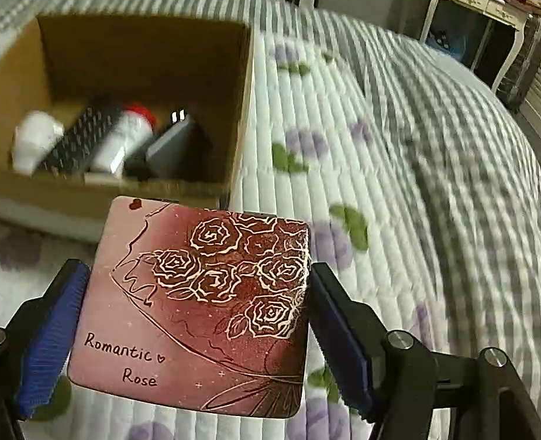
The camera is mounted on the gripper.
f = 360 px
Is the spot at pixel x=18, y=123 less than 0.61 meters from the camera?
Yes.

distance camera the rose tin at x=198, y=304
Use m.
0.105 meters.

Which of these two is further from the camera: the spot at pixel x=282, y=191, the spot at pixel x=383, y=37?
The spot at pixel x=383, y=37.

